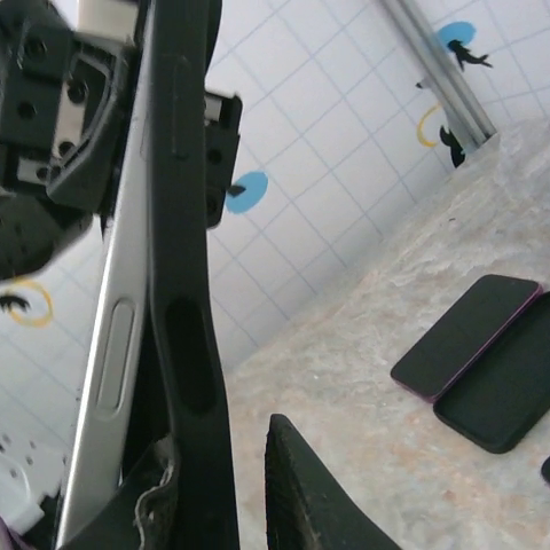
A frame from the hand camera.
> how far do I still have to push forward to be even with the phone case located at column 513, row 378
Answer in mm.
209 mm
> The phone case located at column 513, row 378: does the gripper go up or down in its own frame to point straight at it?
down
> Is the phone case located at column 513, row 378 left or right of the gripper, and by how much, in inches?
8.9 in right
